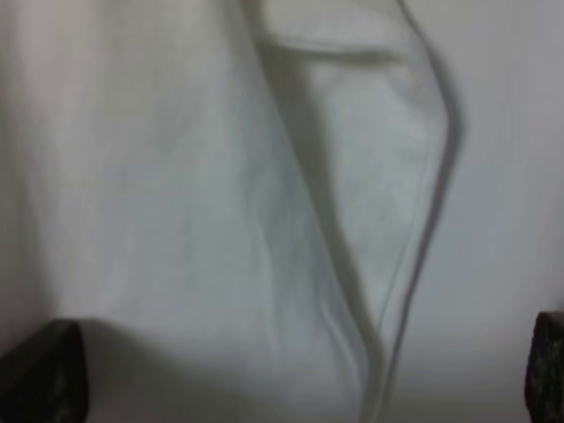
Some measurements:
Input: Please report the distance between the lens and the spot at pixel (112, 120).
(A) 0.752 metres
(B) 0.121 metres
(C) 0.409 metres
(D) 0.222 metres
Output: (B)
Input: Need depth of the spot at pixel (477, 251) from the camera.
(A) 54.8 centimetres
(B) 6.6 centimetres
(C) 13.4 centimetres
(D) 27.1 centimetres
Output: (C)
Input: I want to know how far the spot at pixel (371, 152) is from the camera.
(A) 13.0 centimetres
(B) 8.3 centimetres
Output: (A)
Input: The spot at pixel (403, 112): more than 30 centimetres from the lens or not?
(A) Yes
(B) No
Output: (B)
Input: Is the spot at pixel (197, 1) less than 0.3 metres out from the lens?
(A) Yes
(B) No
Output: (A)
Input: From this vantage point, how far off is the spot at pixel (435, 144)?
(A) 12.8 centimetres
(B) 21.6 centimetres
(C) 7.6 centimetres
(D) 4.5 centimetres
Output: (A)
